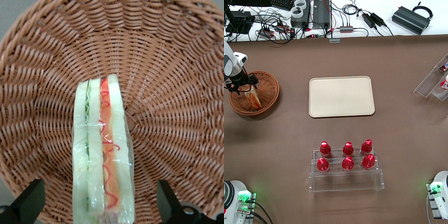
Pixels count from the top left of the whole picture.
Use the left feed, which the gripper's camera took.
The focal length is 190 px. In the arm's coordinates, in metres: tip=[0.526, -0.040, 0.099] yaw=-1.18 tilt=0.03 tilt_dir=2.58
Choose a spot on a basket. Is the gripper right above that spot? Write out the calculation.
Basket: at (194, 94)
Spot straight below the gripper: (102, 182)
Offset right in the image ≈ 0.106 m
Offset up in the image ≈ 0.070 m
Image right, in the arm's axes = (cos(yaw), sin(yaw)) = (cos(-1.18), sin(-1.18)) = (0.381, -0.925)
Image up, in the arm's axes = (-sin(yaw), cos(yaw)) = (0.925, 0.381)
Move = offset right × image right + offset up × image up = 0.106 × (0.381, -0.925) + 0.070 × (0.925, 0.381) = (0.105, -0.071) m
Goal = tip + move = (0.526, -0.040) + (0.105, -0.071) = (0.631, -0.111) m
Length of the move = √(0.105² + (-0.071)²) = 0.127 m
Lined up (within 0.02 m)? 0.127 ≥ 0.02, so no
